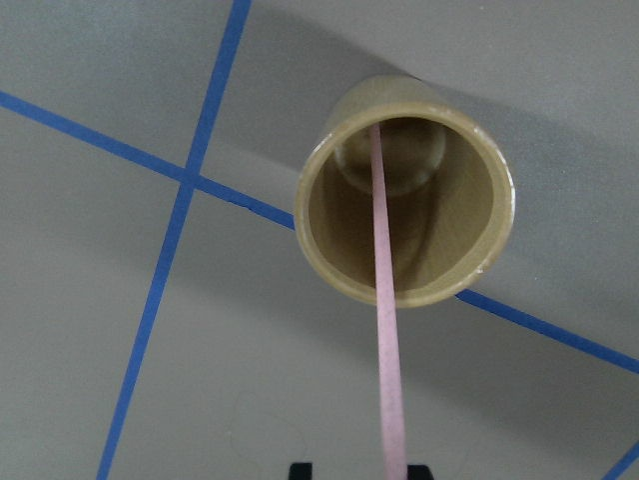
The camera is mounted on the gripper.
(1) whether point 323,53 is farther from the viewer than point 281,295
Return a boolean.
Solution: false
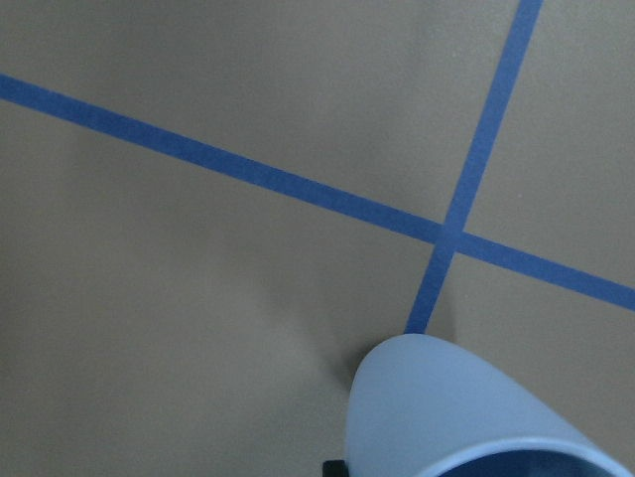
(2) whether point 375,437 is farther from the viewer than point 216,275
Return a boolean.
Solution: false
